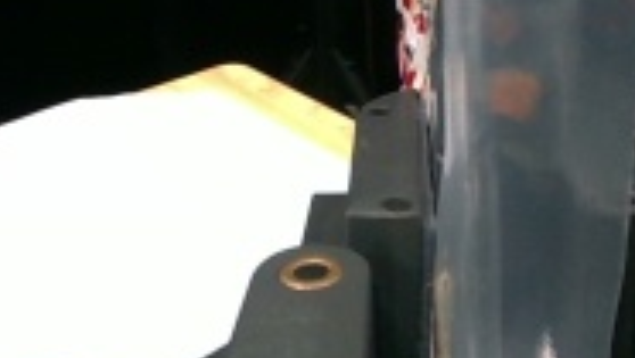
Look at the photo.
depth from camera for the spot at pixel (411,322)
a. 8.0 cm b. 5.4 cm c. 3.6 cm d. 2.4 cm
a
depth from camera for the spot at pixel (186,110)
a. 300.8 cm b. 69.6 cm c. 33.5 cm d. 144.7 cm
b
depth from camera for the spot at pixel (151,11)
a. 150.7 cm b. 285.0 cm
a
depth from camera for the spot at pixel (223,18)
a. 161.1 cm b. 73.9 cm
a
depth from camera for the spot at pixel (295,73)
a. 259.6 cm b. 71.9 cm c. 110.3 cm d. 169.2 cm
d
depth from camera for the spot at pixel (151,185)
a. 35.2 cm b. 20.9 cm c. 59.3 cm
c
